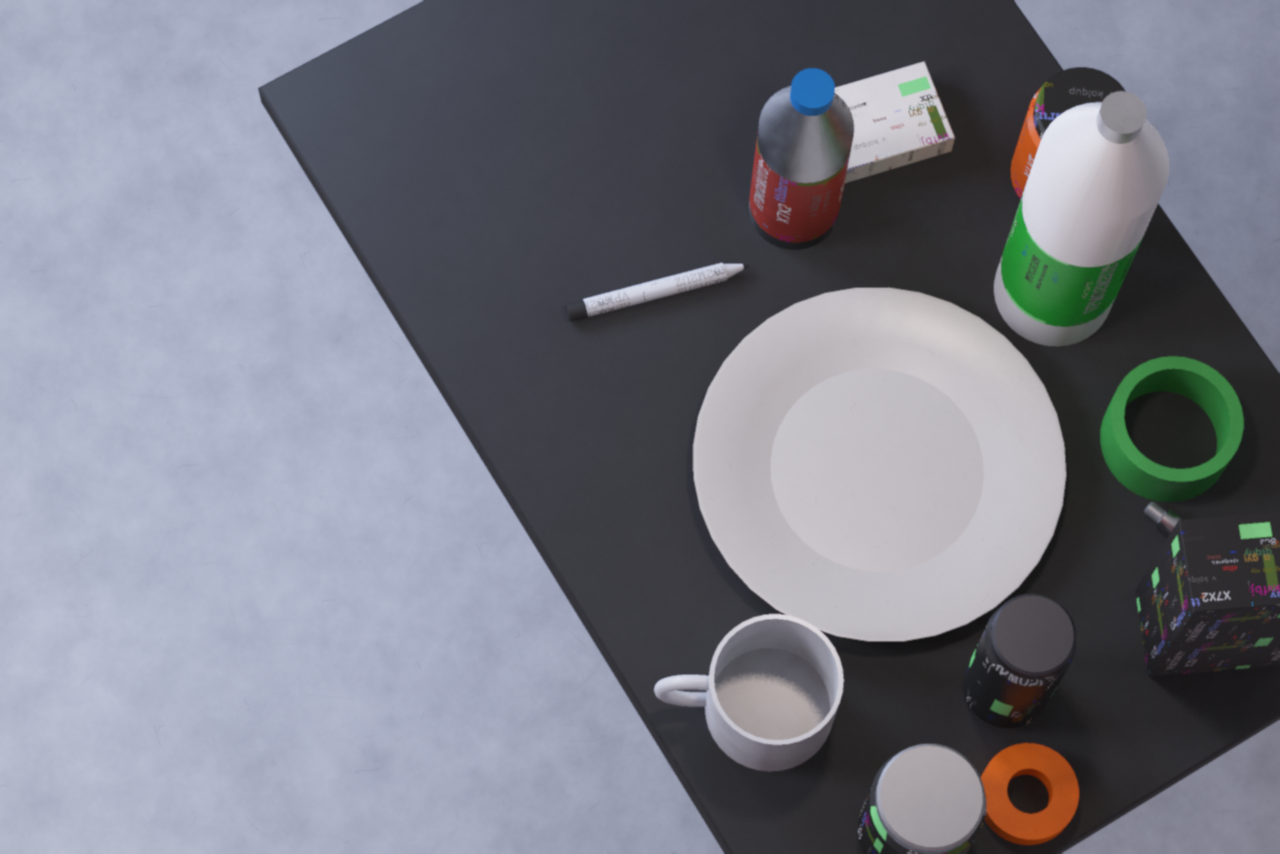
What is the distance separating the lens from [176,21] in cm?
324.1

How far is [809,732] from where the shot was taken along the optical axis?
2.03 meters

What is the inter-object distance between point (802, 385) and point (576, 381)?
16.5 cm

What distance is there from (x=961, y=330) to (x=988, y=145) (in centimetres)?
16.0

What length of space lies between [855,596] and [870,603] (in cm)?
1.2

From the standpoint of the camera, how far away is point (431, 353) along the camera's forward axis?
2204 mm

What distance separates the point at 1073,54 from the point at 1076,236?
1264 mm

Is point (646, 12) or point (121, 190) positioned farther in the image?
point (121, 190)

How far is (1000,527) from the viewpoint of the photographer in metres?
2.16

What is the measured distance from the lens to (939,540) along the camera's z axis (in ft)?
7.08

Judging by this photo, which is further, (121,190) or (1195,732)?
(121,190)

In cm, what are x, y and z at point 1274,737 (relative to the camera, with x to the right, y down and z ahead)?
(63.4, 31.0, 300.1)

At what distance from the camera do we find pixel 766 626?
207.5 centimetres

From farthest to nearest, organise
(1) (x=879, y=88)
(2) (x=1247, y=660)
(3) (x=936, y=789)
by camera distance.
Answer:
(1) (x=879, y=88) > (2) (x=1247, y=660) > (3) (x=936, y=789)

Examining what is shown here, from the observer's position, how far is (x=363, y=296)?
10.303ft

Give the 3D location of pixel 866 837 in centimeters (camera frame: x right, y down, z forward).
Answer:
(15.4, 27.9, 204.5)

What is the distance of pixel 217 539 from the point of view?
10.012ft
